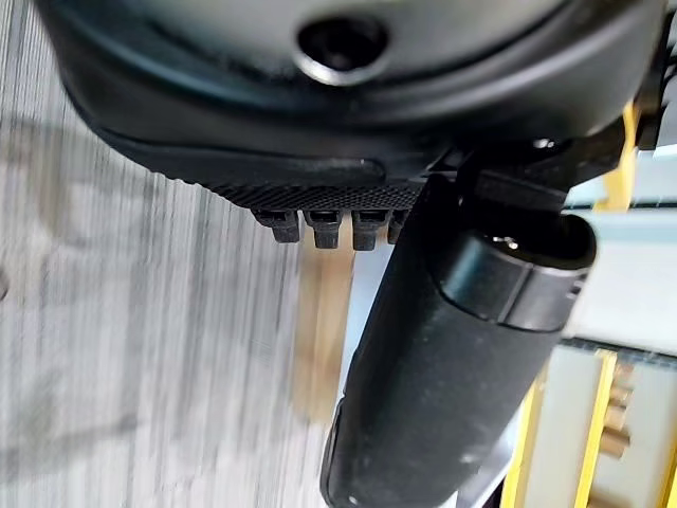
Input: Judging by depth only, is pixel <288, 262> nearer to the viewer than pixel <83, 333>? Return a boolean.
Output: false
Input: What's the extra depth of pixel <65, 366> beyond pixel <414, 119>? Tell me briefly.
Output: Around 462 mm deeper.
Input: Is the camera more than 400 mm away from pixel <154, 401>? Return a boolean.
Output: true
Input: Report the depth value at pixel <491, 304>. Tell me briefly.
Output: It's 55 mm away.
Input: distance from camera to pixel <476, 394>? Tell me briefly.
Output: Estimated at 62 mm.
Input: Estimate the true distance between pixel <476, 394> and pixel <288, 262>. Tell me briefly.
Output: Just about 769 mm.
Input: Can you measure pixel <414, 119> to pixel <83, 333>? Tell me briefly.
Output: That's roughly 668 mm.
